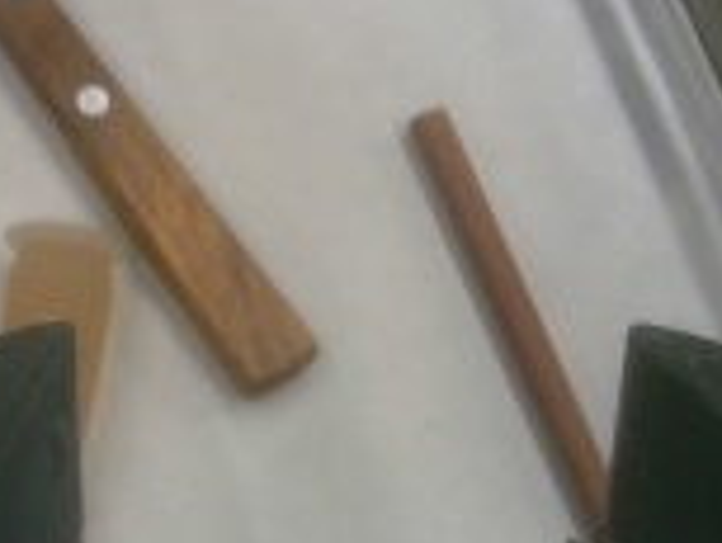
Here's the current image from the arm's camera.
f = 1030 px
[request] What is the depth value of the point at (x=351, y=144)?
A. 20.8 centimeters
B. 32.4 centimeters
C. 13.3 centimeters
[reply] A
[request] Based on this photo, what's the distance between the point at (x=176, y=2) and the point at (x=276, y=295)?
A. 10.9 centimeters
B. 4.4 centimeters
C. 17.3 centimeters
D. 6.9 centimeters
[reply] D
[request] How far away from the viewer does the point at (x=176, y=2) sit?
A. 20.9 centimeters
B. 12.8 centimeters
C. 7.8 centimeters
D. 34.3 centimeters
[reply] A
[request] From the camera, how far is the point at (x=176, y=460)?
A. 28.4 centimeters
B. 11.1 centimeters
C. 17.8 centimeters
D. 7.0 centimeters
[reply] C
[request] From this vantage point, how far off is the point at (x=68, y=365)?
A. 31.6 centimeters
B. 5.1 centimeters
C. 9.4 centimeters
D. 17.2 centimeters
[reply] C
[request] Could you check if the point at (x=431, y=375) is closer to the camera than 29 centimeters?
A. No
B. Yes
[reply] B
